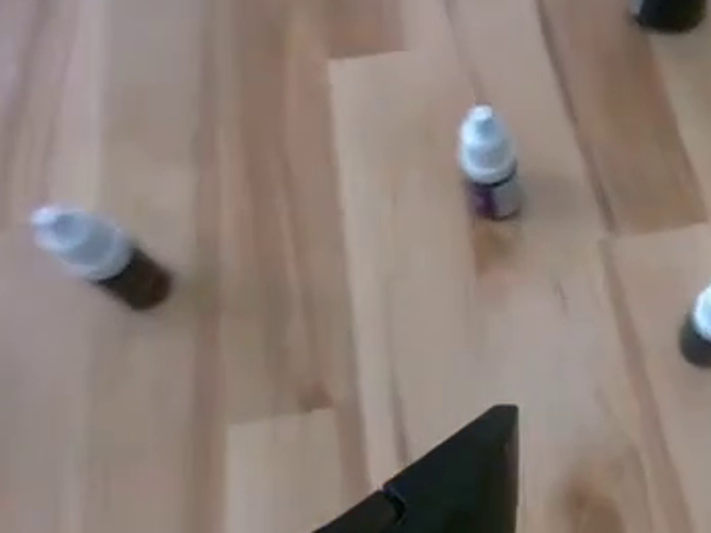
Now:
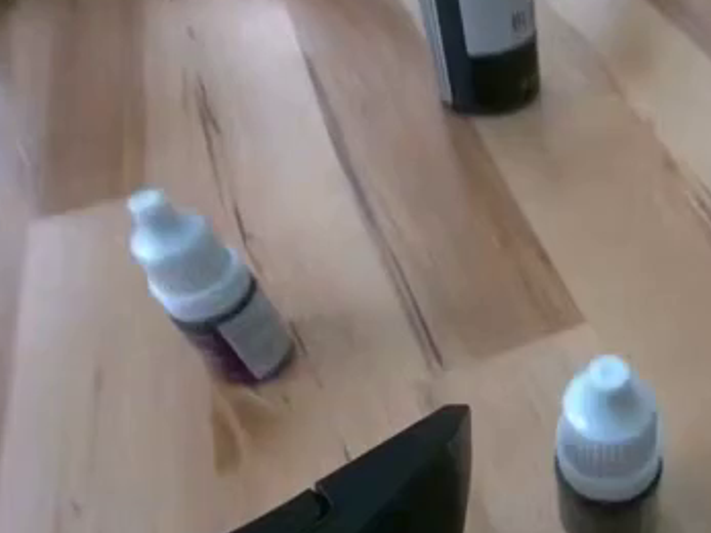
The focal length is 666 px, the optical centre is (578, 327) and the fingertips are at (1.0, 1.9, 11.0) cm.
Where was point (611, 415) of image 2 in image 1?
out of view
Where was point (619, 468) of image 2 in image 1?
out of view
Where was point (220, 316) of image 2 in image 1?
[495, 183]
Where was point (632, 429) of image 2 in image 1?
out of view
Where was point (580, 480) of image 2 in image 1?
[703, 329]
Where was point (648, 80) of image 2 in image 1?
out of view
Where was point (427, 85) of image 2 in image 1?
out of view
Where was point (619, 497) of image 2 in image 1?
out of view
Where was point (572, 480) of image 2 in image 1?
[697, 328]
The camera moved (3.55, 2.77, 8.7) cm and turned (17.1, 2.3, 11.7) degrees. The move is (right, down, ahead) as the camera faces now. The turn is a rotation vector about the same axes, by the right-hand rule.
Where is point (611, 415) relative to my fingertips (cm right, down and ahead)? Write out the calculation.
In image 1: out of view, so can't triangulate
Depth by eye ≈ 9.6 cm
Right of the camera = (x - centre x) * depth / focal length = (611 - 578) * 9.6 / 666 = 0.5 cm
Down from the camera = (y - centre y) * depth / focal length = (415 - 327) * 9.6 / 666 = 1.3 cm
From the fingertips = (right, down, depth) - fingertips = (0.5, 1.3, 9.6) - (1.0, 1.9, 11.0) = (-0.5, -0.6, -1.4) cm
If I closed now, would that point be between the fingertips? maybe
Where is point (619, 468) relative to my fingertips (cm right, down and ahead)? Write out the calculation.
In image 1: out of view, so can't triangulate
Depth by eye ≈ 10.1 cm
Right of the camera = (x - centre x) * depth / focal length = (619 - 578) * 10.1 / 666 = 0.6 cm
Down from the camera = (y - centre y) * depth / focal length = (468 - 327) * 10.1 / 666 = 2.1 cm
From the fingertips = (right, down, depth) - fingertips = (0.6, 2.1, 10.1) - (1.0, 1.9, 11.0) = (-0.4, 0.2, -0.9) cm
If I closed now, would that point be between the fingertips? yes
